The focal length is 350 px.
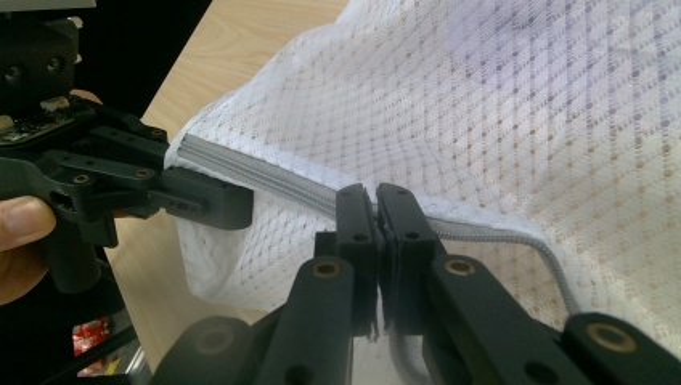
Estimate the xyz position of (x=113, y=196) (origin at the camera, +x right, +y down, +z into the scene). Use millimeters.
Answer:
(-77, 2, 119)

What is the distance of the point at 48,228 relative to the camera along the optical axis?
0.122 metres

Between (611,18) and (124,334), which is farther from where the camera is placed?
(124,334)

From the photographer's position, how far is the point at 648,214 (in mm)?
112

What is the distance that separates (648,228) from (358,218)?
99mm

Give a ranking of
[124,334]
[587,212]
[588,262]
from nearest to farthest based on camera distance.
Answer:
1. [588,262]
2. [587,212]
3. [124,334]

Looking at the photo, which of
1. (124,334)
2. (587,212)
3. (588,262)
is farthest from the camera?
(124,334)

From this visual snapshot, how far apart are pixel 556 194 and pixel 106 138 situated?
175 mm

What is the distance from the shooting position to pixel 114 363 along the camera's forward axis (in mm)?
1425

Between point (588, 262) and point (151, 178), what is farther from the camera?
point (151, 178)

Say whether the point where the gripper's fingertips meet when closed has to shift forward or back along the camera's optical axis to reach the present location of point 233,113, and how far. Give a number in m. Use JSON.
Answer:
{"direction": "forward", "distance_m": 0.030}

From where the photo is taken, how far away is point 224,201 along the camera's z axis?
0.117 m

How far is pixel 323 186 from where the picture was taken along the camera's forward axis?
11.2 cm

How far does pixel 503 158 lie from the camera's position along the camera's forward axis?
14.3 centimetres

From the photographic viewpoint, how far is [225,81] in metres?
0.331

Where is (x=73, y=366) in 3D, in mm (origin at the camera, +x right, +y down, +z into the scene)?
(-942, 617, 1224)

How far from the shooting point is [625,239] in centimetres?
11.6

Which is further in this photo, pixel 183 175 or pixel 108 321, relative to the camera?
pixel 108 321

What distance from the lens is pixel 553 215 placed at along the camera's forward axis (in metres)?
0.130

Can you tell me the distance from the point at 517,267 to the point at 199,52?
39.1cm

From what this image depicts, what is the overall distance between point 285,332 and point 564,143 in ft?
0.415

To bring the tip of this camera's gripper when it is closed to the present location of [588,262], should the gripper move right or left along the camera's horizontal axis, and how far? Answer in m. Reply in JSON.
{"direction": "right", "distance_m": 0.065}

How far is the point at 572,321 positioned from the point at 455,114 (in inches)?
4.68

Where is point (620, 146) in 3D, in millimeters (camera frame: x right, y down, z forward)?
(95, -15, 118)

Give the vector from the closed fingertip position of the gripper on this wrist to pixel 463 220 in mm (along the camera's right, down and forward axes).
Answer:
(28, 2, -10)

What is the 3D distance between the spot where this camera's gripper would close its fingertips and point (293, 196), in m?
0.025

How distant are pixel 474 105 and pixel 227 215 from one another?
0.115m
